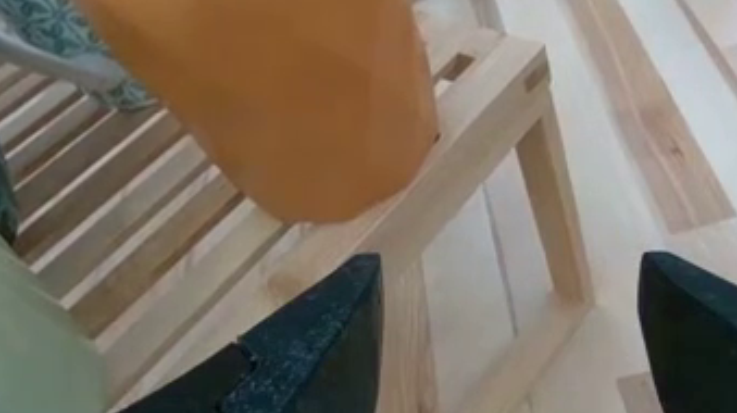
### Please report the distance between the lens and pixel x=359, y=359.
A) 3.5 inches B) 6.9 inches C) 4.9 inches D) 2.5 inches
A) 3.5 inches

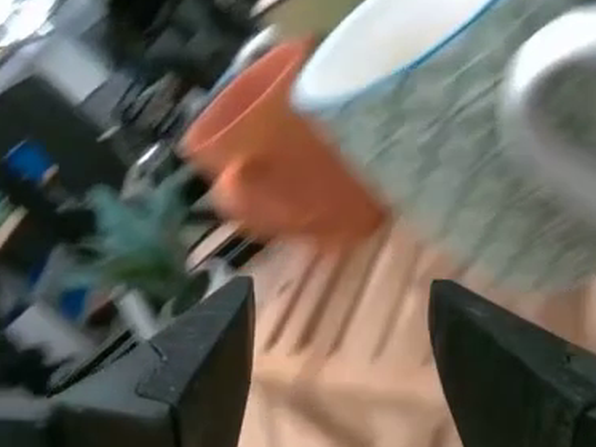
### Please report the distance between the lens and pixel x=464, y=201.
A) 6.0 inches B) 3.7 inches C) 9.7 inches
A) 6.0 inches

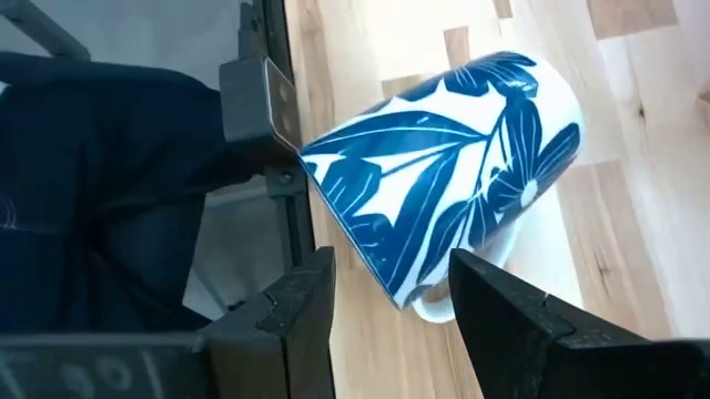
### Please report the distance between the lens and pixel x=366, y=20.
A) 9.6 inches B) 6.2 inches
A) 9.6 inches

